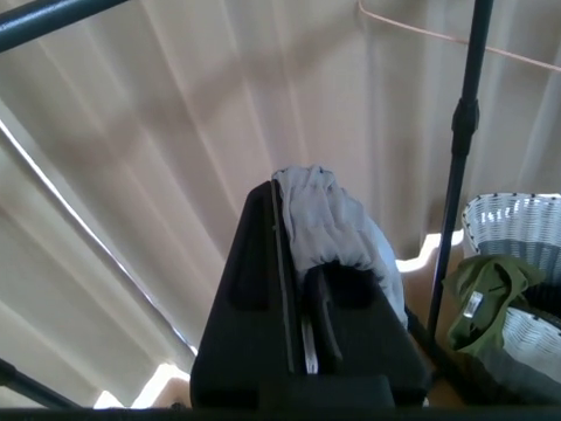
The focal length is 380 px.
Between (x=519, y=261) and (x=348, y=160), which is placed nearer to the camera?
(x=519, y=261)

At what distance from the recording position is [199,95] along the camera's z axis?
0.66 metres

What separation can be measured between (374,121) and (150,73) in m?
0.47

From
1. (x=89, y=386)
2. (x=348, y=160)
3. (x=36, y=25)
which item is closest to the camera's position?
(x=36, y=25)

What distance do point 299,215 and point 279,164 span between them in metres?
0.71

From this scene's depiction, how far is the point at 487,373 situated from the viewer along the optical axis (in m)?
0.91

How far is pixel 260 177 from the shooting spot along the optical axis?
79.9cm

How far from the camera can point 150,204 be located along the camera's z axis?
76.1 cm

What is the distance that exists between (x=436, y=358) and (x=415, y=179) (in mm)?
490

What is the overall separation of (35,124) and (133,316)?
0.55 meters

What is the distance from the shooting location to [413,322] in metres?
1.14

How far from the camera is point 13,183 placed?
596mm

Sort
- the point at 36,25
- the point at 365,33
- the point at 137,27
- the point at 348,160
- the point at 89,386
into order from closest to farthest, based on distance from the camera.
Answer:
the point at 36,25 → the point at 137,27 → the point at 365,33 → the point at 348,160 → the point at 89,386

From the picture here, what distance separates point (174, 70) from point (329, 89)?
294 millimetres

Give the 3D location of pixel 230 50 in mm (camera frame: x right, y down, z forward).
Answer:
(-80, -254, 605)

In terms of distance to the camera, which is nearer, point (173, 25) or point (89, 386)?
point (173, 25)

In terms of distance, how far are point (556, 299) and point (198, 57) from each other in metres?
1.04

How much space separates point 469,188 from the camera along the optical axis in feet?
3.81

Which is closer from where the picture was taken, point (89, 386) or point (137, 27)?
point (137, 27)

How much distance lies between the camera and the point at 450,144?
990 millimetres

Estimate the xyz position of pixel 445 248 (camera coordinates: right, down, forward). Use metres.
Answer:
(0.322, 0.074, 0.773)

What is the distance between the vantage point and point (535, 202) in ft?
2.84

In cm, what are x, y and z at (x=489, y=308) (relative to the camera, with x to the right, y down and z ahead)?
(36.8, 17.3, 70.1)
